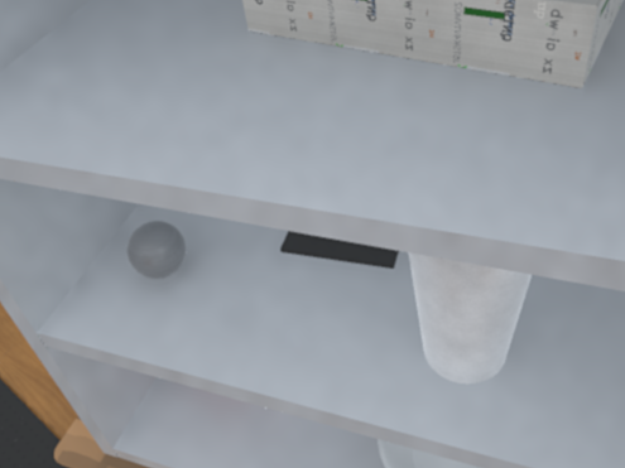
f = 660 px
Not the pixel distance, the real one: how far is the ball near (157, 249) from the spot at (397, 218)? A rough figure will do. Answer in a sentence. The ball near (157, 249) and the spot at (397, 218) are 23 cm apart.
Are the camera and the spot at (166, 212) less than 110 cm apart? yes
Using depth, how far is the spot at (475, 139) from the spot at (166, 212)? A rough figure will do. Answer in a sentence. In the real scene, the spot at (475, 139) and the spot at (166, 212) are separated by 29 cm, point to point.
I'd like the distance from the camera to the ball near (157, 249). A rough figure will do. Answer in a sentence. The picture puts the ball near (157, 249) at a depth of 43 cm.
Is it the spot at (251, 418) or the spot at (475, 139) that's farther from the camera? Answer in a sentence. Between the spot at (251, 418) and the spot at (475, 139), the more distant from the lens is the spot at (251, 418).
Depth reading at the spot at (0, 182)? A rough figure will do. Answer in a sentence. Measured from the camera, the spot at (0, 182) is 38 cm away.
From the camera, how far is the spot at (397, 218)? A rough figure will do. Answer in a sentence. The camera sees the spot at (397, 218) at a depth of 25 cm.
